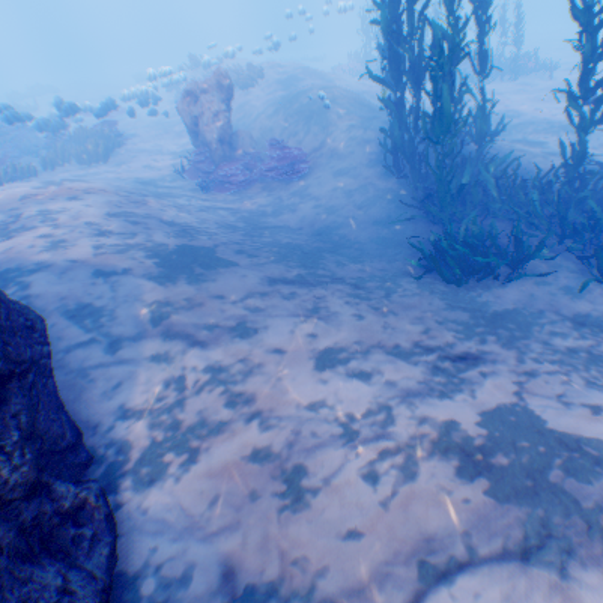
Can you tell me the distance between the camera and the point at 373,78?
9808 millimetres

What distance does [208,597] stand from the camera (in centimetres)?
345

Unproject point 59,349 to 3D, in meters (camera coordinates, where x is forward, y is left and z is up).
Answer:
(5.55, 2.55, -0.47)

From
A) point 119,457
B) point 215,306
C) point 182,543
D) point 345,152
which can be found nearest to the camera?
point 182,543

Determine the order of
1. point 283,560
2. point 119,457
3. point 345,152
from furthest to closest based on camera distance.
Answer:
point 345,152 > point 119,457 > point 283,560

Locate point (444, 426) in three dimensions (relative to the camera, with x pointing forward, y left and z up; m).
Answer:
(4.19, -1.24, -1.05)

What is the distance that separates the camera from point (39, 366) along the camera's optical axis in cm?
429

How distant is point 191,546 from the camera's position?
378 centimetres

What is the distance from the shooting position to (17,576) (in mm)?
3152

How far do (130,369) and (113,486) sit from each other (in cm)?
132

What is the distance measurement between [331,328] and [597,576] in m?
3.46

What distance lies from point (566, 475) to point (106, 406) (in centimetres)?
408

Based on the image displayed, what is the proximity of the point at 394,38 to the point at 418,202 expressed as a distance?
345 cm

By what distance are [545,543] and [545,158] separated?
34.4 feet

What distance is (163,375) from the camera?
5.26m

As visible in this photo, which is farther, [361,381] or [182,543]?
[361,381]

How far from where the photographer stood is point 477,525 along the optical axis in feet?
11.1

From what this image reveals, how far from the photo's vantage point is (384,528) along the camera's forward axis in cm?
351

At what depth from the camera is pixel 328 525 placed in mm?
3633

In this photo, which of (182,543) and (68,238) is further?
(68,238)

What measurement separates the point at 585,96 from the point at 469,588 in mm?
7999

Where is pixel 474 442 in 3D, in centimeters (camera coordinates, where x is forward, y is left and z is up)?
(398, -143, -114)
